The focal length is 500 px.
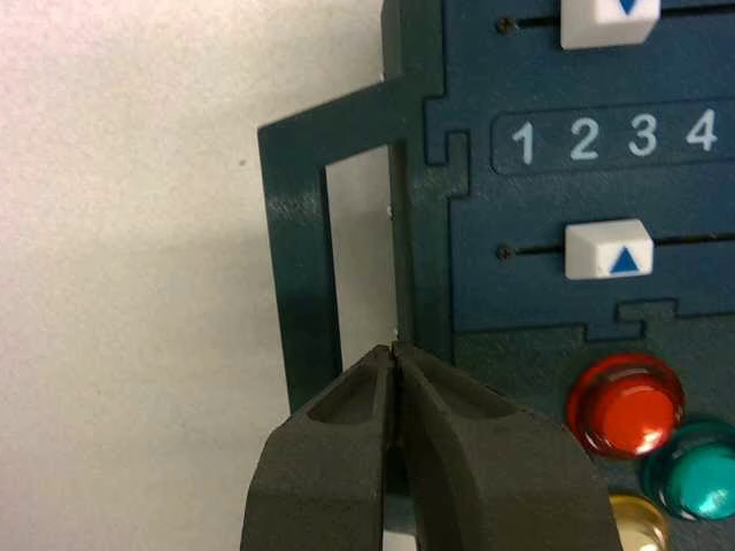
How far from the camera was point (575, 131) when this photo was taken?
127 mm

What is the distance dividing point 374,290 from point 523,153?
4.53 inches

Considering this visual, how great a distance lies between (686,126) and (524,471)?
104 millimetres

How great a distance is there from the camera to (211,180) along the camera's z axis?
0.708 feet

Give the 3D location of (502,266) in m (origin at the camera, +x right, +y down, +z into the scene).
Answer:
(0.036, -0.002, 0.135)

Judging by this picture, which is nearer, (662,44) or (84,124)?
(662,44)

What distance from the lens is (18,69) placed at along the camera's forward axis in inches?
8.00

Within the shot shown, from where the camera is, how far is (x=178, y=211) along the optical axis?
0.718ft

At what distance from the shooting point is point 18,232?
219 millimetres

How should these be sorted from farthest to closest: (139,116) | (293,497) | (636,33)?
(139,116), (636,33), (293,497)

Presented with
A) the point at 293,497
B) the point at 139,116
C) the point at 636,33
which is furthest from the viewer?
the point at 139,116

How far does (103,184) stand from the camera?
215 mm

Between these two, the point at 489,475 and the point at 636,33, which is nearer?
the point at 489,475

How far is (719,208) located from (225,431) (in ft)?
0.723

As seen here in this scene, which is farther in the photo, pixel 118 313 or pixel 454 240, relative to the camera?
pixel 118 313

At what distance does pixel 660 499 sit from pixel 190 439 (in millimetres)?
202

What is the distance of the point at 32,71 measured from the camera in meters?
0.204

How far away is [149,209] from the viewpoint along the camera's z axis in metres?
0.218

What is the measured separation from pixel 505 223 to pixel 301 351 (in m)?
0.067

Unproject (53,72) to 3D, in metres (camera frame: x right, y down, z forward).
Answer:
(-0.131, -0.085, 0.204)

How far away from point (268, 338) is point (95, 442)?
10.6 centimetres

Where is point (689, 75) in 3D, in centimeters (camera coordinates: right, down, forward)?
(8.0, -5.0, 12.4)

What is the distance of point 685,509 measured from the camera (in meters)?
0.146
